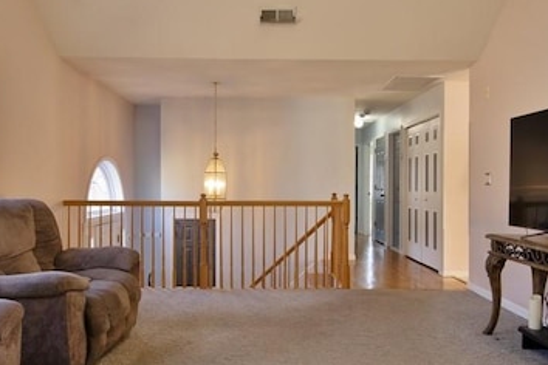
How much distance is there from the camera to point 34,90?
14.2 feet

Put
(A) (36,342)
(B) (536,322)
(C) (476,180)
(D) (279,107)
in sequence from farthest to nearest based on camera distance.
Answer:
(D) (279,107)
(C) (476,180)
(B) (536,322)
(A) (36,342)

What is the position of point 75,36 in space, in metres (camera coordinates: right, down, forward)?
(-1.81, -1.33, 4.60)

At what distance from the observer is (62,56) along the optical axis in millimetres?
4759

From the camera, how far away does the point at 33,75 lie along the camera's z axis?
4.28 m

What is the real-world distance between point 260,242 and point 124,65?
3327mm

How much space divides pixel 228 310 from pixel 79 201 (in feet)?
6.43

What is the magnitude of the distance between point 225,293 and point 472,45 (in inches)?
128

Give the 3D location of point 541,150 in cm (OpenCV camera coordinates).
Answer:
(169, -20, 325)

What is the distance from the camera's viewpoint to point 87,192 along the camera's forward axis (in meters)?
5.68

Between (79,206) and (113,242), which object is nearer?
(79,206)

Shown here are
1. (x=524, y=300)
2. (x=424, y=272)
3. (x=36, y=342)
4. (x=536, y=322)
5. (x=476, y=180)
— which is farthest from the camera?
(x=424, y=272)

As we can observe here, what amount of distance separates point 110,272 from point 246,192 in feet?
13.3

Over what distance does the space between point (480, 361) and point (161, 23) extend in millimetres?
3654

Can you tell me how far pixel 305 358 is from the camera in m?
3.12

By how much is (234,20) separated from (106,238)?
3.50 meters

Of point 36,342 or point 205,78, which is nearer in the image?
point 36,342

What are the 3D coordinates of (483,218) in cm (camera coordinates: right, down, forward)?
(195, 34, 476)

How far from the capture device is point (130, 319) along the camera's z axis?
3.35 m

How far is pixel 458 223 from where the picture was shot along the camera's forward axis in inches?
238

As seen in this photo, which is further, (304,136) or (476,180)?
(304,136)

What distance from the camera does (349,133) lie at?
7351 millimetres

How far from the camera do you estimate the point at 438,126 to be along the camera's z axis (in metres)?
6.29
